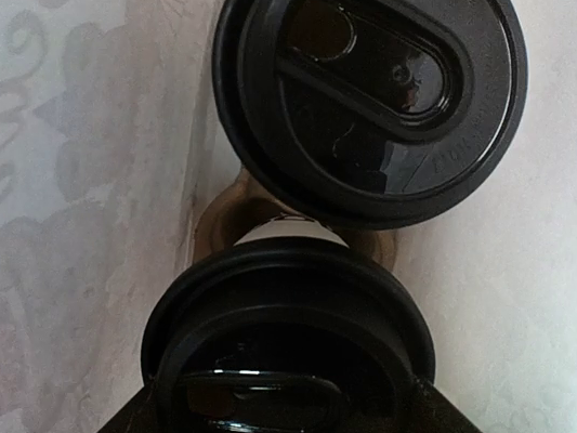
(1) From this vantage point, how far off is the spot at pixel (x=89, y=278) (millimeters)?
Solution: It's 154 mm away.
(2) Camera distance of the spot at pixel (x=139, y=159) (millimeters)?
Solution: Looks like 173 mm.
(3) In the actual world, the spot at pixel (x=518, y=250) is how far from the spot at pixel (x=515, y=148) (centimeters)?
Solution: Looks like 5.6 cm.
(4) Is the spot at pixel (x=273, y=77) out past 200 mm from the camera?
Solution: No
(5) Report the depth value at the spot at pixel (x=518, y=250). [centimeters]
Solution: About 17.6 cm from the camera.
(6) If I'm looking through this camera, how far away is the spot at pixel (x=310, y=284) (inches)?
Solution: The depth is 3.2 in.
